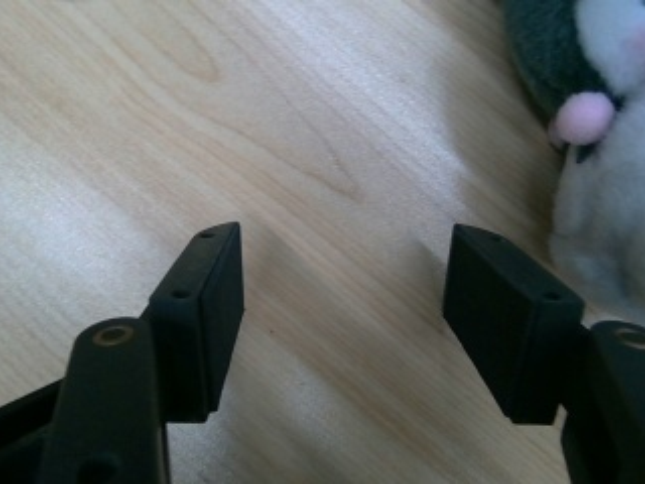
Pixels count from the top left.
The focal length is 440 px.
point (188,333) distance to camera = 2.6 inches
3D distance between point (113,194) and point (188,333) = 2.4 inches
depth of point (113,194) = 4.4 inches
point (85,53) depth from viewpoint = 4.5 inches
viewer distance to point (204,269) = 2.9 inches
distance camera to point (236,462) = 4.2 inches
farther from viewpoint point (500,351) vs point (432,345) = point (432,345)
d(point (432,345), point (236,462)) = 2.2 inches
